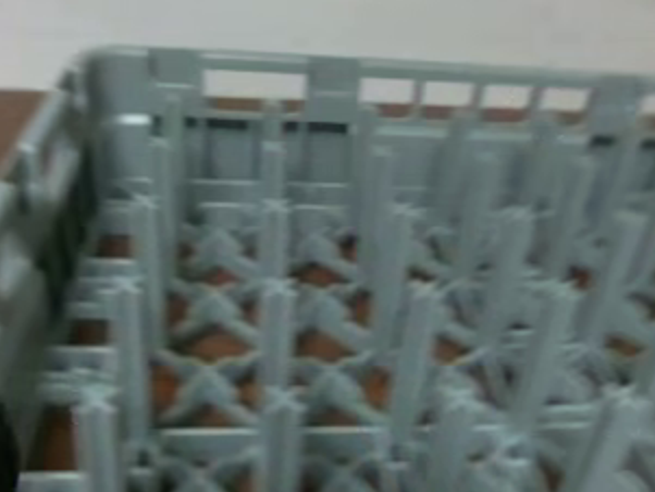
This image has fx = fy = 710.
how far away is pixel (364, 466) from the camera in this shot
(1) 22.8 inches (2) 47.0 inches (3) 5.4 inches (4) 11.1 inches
4
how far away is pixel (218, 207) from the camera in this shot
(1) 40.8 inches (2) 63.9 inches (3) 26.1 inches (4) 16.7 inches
4
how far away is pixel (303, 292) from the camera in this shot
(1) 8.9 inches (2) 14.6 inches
2
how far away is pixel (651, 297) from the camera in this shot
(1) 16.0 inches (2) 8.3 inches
1
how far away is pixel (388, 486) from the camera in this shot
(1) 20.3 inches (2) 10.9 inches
2
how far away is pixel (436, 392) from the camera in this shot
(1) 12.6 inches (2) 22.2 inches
1
